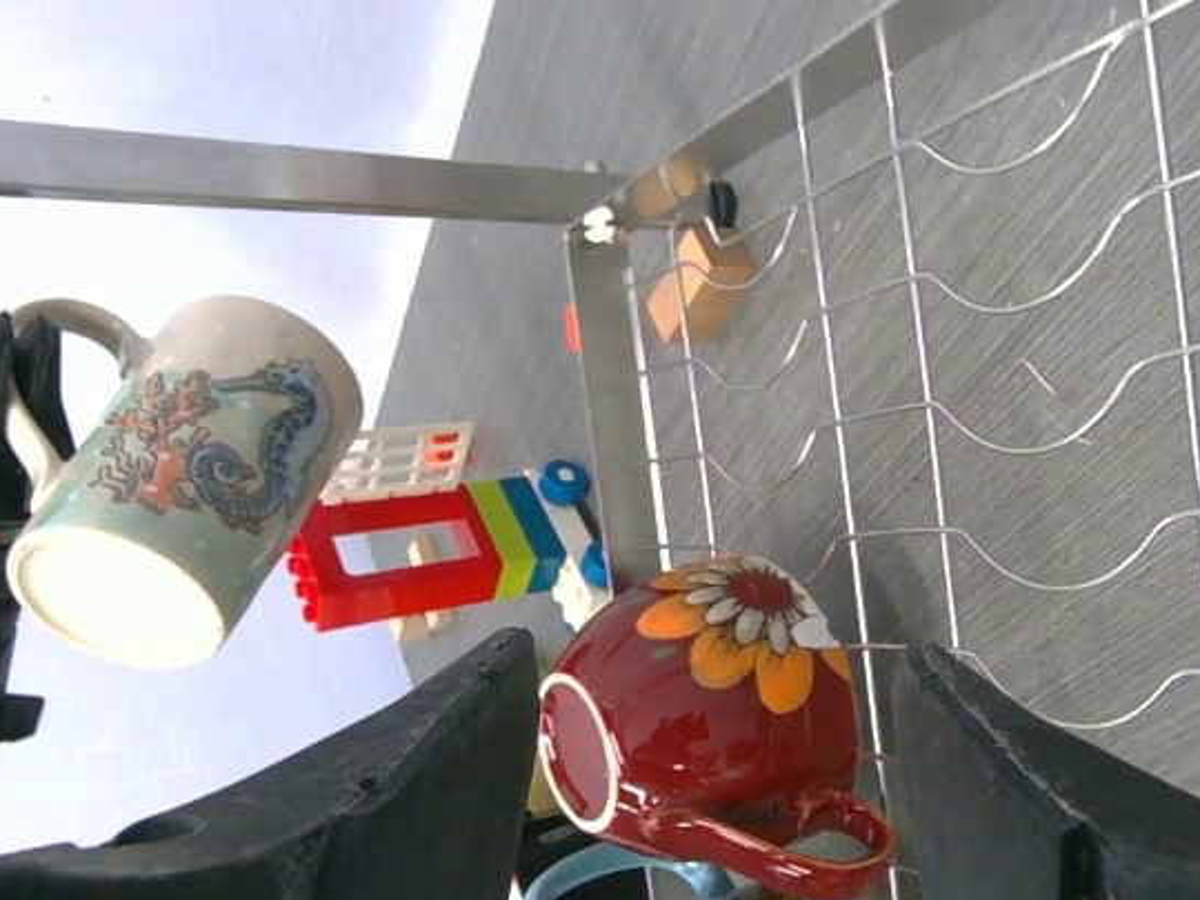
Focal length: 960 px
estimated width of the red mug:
10.9 centimetres
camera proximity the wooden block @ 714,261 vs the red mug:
the red mug
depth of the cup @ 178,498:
33.8 centimetres
